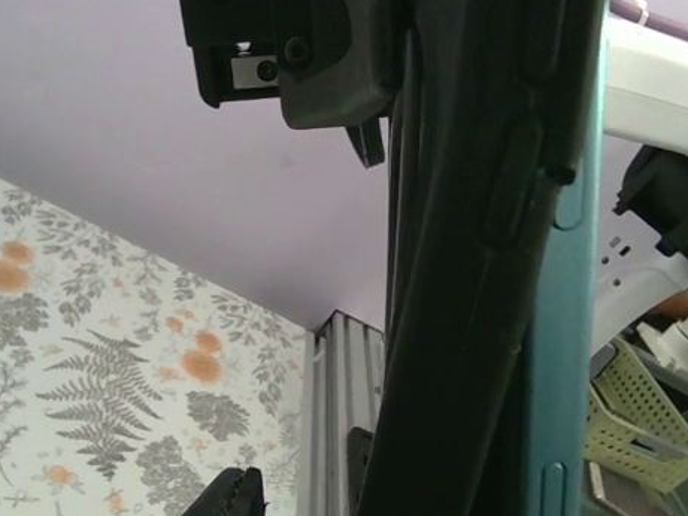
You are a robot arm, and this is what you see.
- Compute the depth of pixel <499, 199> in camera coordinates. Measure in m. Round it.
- Its depth is about 0.06 m.
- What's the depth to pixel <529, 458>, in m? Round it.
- Somewhere near 0.07 m.
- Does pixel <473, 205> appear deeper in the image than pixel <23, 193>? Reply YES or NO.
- NO
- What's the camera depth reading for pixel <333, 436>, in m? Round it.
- The camera is 0.64 m from pixel <333, 436>.
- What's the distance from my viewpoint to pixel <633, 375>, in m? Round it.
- Estimated at 1.08 m.
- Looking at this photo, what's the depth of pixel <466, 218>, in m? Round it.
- It's 0.06 m away.
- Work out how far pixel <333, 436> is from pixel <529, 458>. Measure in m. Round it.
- Straight line: 0.59 m.
